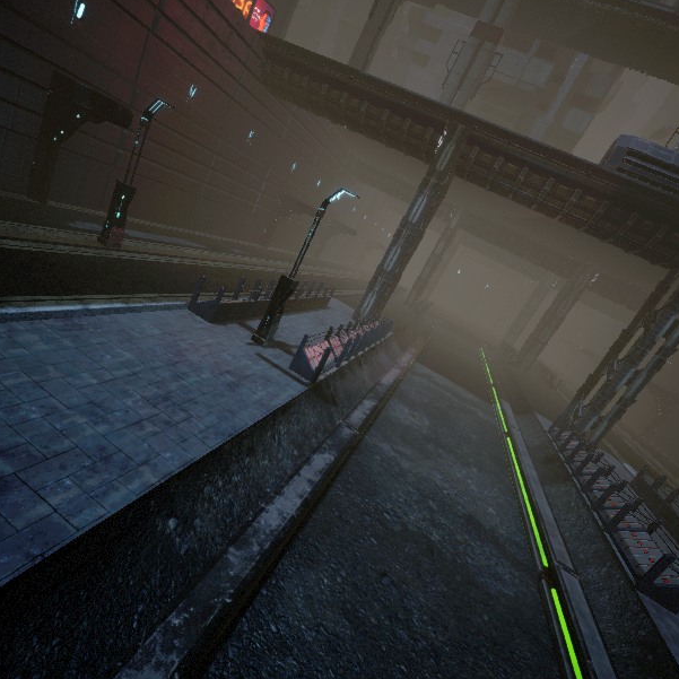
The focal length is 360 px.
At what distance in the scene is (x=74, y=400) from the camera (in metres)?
6.35

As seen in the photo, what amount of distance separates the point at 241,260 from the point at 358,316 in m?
8.22

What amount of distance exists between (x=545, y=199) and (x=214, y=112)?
1887 cm

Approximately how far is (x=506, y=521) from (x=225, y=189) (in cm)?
2452

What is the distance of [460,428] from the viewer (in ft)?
56.4

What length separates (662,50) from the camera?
26429mm

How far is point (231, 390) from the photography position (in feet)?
29.3

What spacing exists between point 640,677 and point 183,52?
26907 mm

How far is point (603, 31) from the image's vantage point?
27308 millimetres

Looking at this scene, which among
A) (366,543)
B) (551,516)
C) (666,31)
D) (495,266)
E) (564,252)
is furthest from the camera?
(495,266)

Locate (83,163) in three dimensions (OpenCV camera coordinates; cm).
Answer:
(-1159, -797, 1630)

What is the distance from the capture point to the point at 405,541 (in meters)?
8.64

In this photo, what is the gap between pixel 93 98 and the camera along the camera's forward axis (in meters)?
13.1

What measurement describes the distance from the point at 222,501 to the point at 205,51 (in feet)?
70.9

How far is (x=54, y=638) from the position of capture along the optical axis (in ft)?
13.5

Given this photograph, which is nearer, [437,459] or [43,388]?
[43,388]

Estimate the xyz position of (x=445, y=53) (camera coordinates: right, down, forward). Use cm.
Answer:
(1264, -3404, 4273)

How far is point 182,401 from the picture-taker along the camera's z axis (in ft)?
25.2

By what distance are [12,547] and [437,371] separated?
2379cm

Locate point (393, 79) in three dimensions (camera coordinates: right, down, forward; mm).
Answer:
(6792, -32563, 45005)

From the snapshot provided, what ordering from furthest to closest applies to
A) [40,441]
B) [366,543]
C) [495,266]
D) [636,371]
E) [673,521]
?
[495,266] > [636,371] > [673,521] > [366,543] > [40,441]

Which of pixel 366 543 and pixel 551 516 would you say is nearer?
pixel 366 543

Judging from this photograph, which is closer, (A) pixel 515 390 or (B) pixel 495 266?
(A) pixel 515 390
